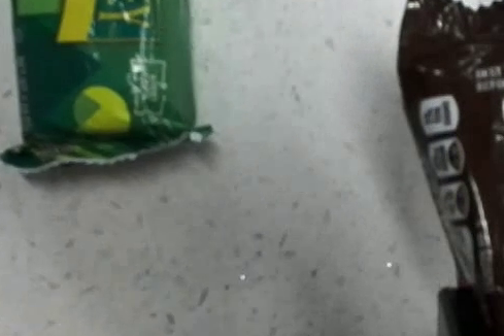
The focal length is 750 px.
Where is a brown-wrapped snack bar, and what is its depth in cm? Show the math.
Position in the image: (478, 66)
Edges: (476, 8), (493, 325)
Size in pixels = √((493 − 476)² + (325 − 8)²) = 317 px
True size ≈ 6.3 cm
Distance from the camera = focal length × true size ÷ size in pixels = 750 × 6.3 ÷ 317 = 14.9 cm
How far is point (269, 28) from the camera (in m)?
0.203
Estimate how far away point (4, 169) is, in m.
0.211
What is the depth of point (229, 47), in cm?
20.4
